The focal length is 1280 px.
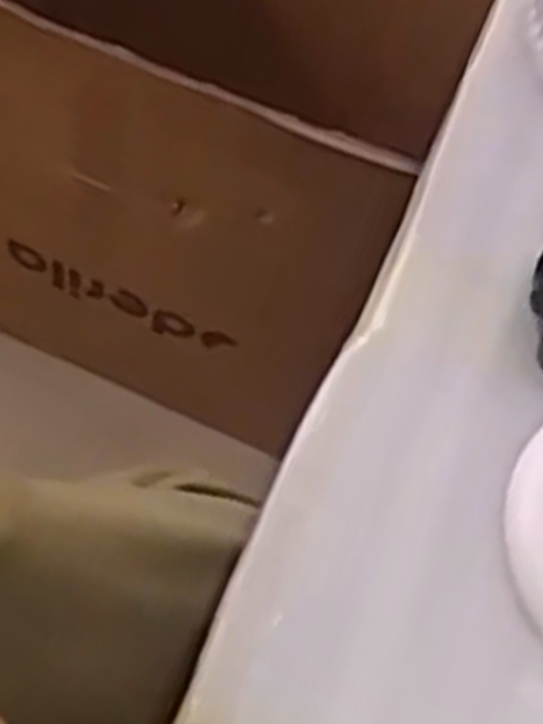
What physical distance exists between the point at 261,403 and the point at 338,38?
14.42 inches

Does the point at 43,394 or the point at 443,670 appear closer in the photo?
the point at 443,670

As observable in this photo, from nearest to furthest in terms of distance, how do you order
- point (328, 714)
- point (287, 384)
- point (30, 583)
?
point (328, 714) < point (30, 583) < point (287, 384)

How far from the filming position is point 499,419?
1.564 feet

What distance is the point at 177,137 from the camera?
903 millimetres

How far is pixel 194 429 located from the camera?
1323 mm

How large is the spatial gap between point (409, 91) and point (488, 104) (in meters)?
0.727

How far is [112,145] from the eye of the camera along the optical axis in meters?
0.951

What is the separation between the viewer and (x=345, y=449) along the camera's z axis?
1.564 feet

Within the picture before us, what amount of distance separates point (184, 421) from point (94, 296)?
203 mm

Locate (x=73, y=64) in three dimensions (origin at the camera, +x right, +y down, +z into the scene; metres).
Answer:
(-0.140, -0.209, 0.880)

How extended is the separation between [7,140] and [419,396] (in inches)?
24.36

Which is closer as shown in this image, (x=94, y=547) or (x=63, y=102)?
(x=94, y=547)

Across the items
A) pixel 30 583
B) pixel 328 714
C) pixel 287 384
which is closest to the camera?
pixel 328 714

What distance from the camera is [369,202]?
869 mm

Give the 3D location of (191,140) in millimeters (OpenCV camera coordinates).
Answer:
(-57, -157, 898)

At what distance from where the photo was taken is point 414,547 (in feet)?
1.505

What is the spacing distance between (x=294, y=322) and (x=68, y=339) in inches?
12.87

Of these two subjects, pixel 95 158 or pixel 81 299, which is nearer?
pixel 95 158

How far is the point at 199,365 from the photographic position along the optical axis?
120.0cm

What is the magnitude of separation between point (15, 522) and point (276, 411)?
62.0 cm

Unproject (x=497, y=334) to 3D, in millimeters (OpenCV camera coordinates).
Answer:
(86, -11, 493)

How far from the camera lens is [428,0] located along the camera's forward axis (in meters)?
1.176
